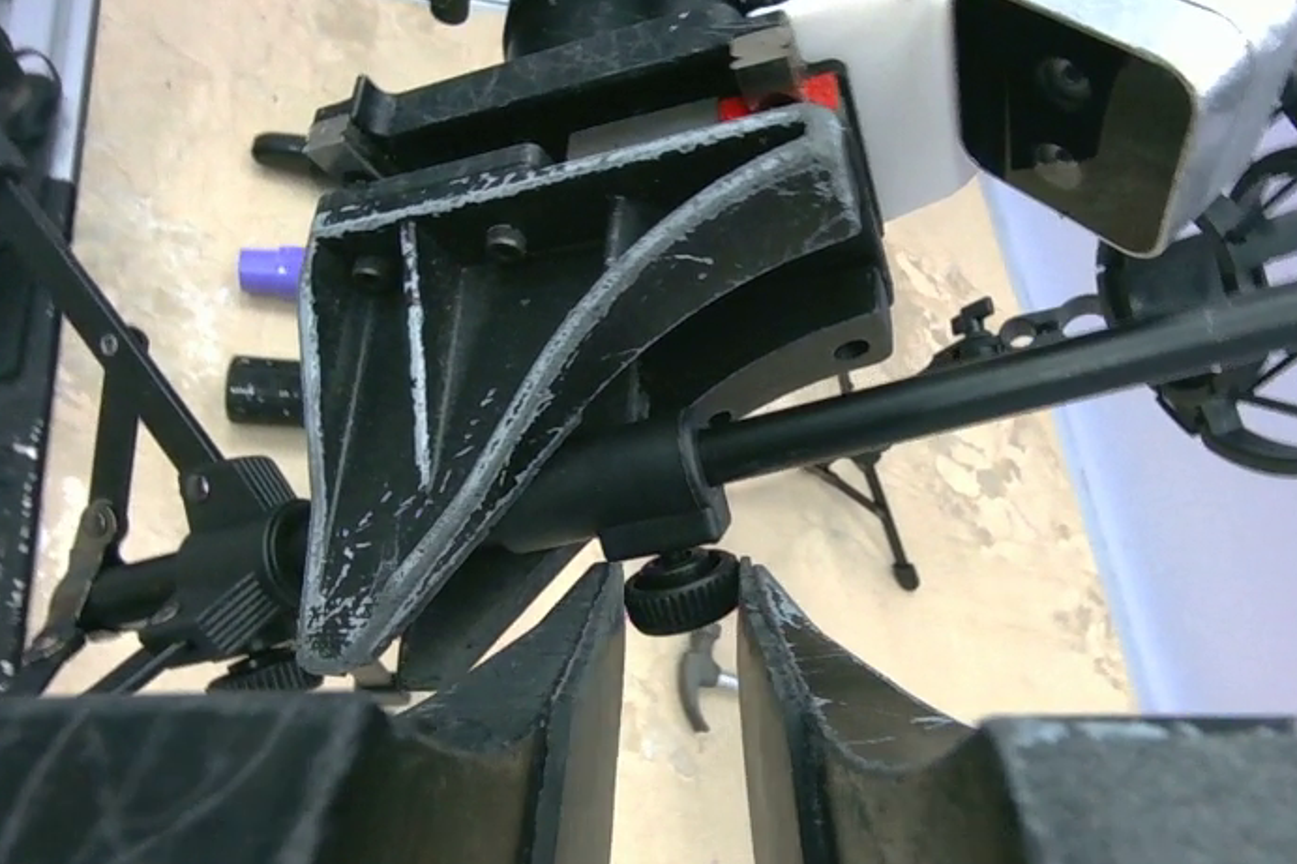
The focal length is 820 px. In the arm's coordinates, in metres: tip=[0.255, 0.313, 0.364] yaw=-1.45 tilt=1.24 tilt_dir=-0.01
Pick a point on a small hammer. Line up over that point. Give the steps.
Small hammer: at (701, 675)
Going straight down, the gripper lands at: (681, 582)
Error right in the image ≈ 0.135 m
Error up in the image ≈ 0.026 m, after correcting for the viewing angle (in raw pixels, the point is below the landing spot)
Image right, in the arm's axes = (cos(yaw), sin(yaw)) = (cos(-1.45), sin(-1.45)) = (0.121, -0.993)
Image up, in the arm's axes = (-sin(yaw), cos(yaw)) = (0.993, 0.121)
Move = error right × image right + error up × image up = 0.135 × (0.121, -0.993) + 0.026 × (0.993, 0.121) = (0.042, -0.131) m
Target = tip + move = (0.255, 0.313) + (0.042, -0.131) = (0.297, 0.182) m
Length of the move = √(0.042² + (-0.131)²) = 0.138 m
Lined up to begin with (within 0.02 m)? 0.138 ≥ 0.02, so no
